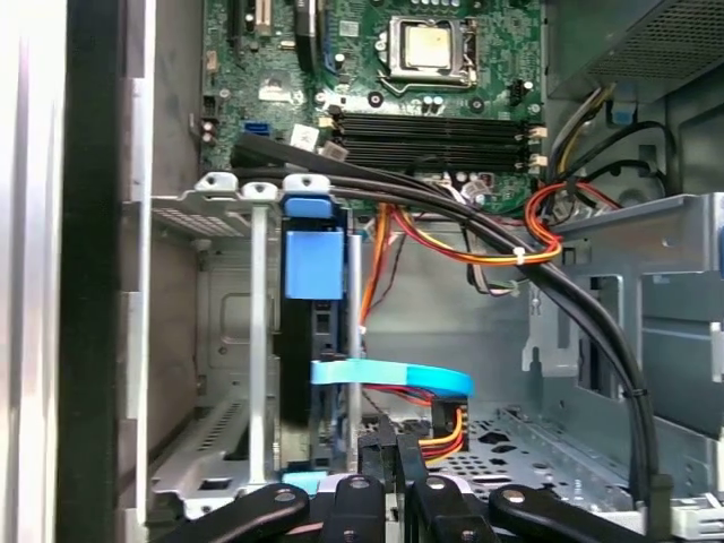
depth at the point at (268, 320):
18 cm.
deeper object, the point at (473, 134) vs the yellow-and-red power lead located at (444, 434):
The point at (473, 134).
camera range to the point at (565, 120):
34 cm.
